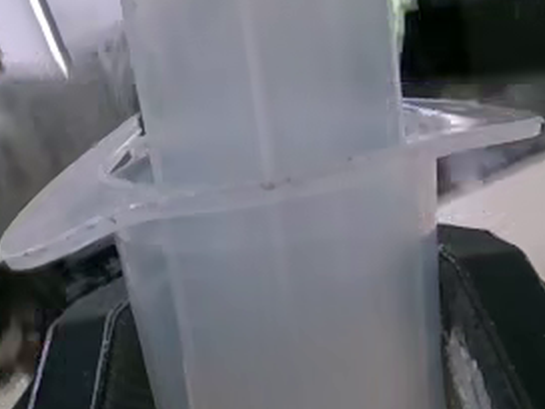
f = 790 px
**Question:** Tell me how far it is between the surface at x=301, y=29 and the surface at x=303, y=49. (Unit: centimeters)
**Answer:** 0.2

**Question:** Estimate how far from the lens the surface at x=57, y=361 is. (Unit: centimeters)
**Answer:** 7.3

**Question:** Give me the direct distance from the surface at x=325, y=27 to the surface at x=57, y=361. (Unit: centimeters)
**Answer:** 4.0

**Question:** Depth to the surface at x=301, y=29, please. (Unit: centimeters)
**Answer:** 7.5

**Question:** What's the distance from my viewpoint to the surface at x=205, y=261 in centimeters?
**Answer:** 7.6

**Question:** What is the distance between the camera and the surface at x=325, y=27 in centimeters?
**Answer:** 7.6

